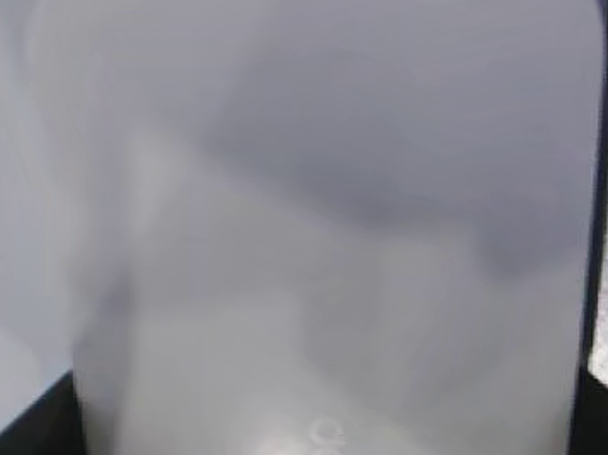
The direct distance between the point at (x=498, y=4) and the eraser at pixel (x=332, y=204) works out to 28 millimeters.
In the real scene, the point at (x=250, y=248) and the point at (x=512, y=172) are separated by 31 millimeters, point to point.
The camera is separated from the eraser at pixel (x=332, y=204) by 96 millimeters.
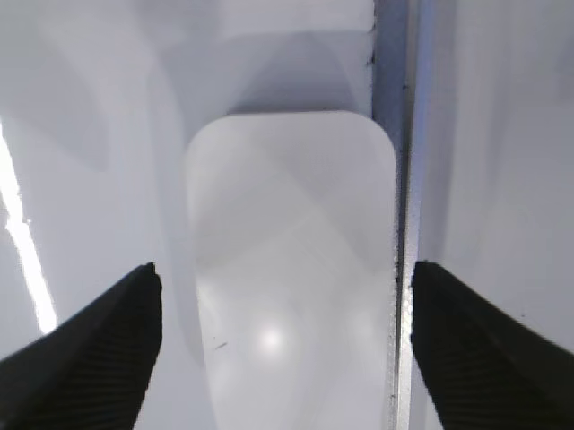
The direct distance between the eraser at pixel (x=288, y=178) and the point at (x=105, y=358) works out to 71 millimeters.
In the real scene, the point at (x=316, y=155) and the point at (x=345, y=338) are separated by 71 millimeters, point to point.
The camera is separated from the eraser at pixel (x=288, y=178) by 135 millimeters.
